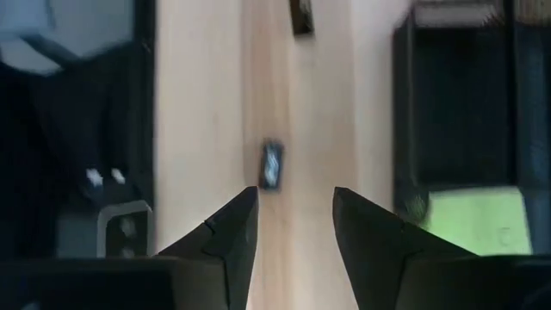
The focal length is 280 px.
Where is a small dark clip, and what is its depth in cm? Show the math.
Location: (271, 165)
Edges: (269, 190), (274, 138)
Apparent size = sqrt((274 - 269)**2 + (190 - 138)**2) = 52 px
Physical size ~ 3.4 cm
Depth = focal length * physical size / apparent size = 280 * 3.4 / 52 = 18.3 cm
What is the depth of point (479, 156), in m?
0.173
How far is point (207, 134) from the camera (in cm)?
19.2
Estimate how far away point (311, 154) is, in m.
0.186
